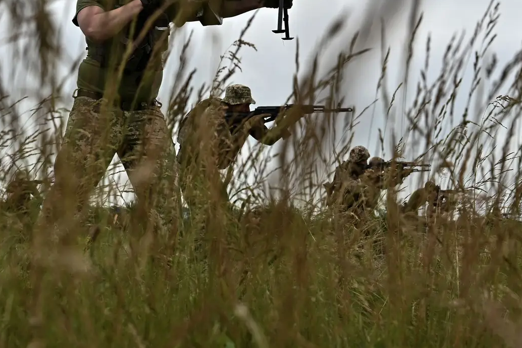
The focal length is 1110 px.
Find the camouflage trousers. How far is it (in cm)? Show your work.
Location: (99, 151)
Endpoints: (54, 165), (173, 151)
Size in the image = sqrt((173 - 54)^2 + (165 - 151)^2) = 120 px
Real size: about 52.9 cm
Depth = focal length * real size / size in the image = 1110 * 52.9 / 120 = 489.3 cm
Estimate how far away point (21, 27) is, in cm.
474.3
